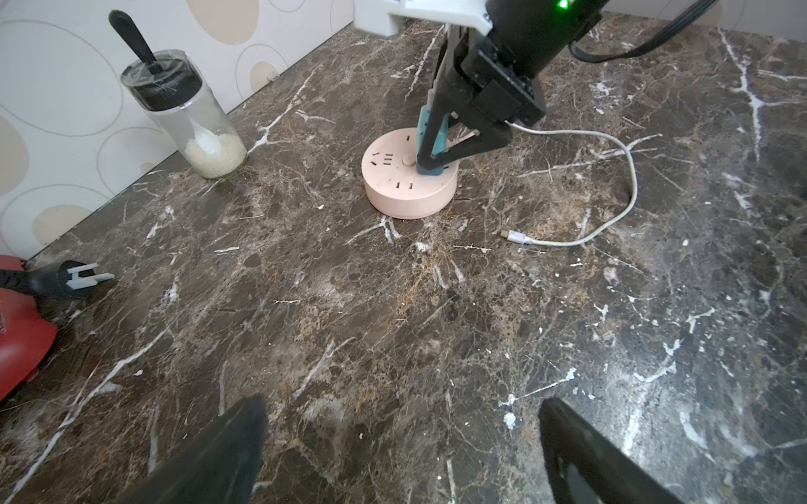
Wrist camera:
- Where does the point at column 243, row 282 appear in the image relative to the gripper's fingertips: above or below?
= above
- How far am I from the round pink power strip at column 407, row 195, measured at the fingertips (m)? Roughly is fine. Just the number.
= 0.20
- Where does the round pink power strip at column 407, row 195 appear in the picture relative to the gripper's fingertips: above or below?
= above
